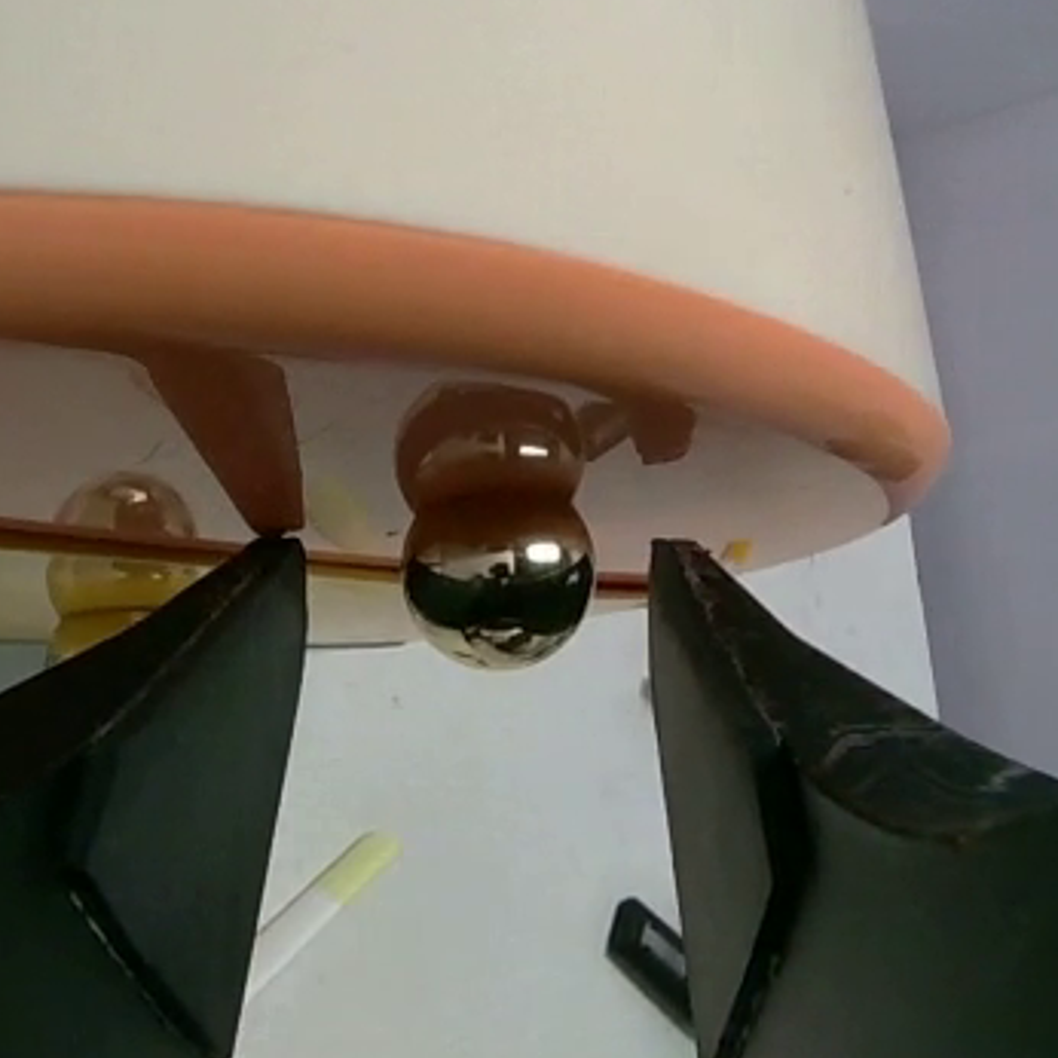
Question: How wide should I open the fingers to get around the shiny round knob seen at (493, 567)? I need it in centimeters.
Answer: 2.1 centimeters

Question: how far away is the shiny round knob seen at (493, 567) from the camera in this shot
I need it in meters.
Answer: 0.131 meters

